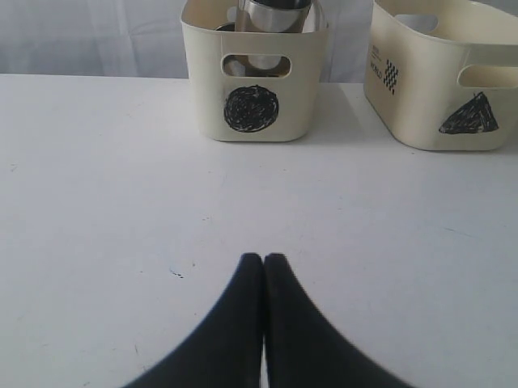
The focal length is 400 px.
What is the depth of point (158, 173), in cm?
45.5
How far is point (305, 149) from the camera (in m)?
0.509
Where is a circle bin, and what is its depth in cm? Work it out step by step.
Pixel: (252, 89)
Endpoints: (188, 70), (320, 70)
Span in the image = 320 - 188 = 132 px
Real span ~ 15.4 cm
Distance from the camera = focal length * real span / span in the image = 400 * 15.4 / 132 = 46.7 cm
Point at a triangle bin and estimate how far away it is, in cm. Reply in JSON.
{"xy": [438, 73], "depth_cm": 44.5}
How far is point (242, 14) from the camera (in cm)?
44.6
